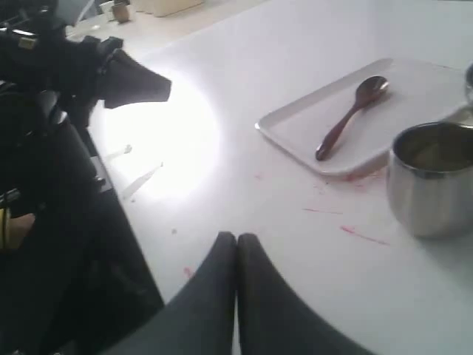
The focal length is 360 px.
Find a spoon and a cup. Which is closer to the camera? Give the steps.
Spoon: at (373, 88), depth: about 51.3 cm
Cup: at (431, 157), depth: about 30.0 cm
Depths: 30.0 < 51.3
Answer: cup
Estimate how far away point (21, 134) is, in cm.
43.4
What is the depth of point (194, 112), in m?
0.67
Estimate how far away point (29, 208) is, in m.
0.49
